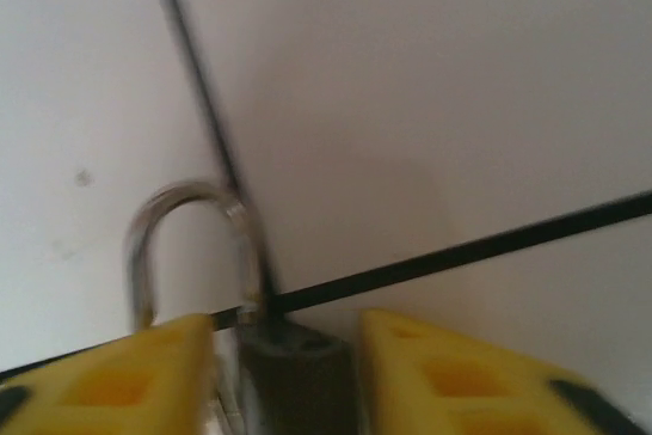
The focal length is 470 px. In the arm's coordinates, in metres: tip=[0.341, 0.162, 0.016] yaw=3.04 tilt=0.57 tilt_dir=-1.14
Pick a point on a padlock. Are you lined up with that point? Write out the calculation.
Padlock: at (296, 387)
Spot straight below the gripper: (284, 336)
Gap right in the image ≈ 0.005 m
Gap up in the image ≈ -0.006 m
Image right, in the arm's axes = (cos(yaw), sin(yaw)) = (cos(3.04), sin(3.04)) = (-0.995, 0.101)
Image up, in the arm's axes = (-sin(yaw), cos(yaw)) = (-0.101, -0.995)
Move = gap right × image right + gap up × image up = 0.005 × (-0.995, 0.101) + (-0.006) × (-0.101, -0.995) = (-0.004, 0.006) m
New position = tip + move = (0.341, 0.162) + (-0.004, 0.006) = (0.337, 0.168) m
Length of the move = √((-0.004)² + 0.006²) = 0.007 m
Lined up (within 0.02 m)? 0.007 < 0.02, so yes
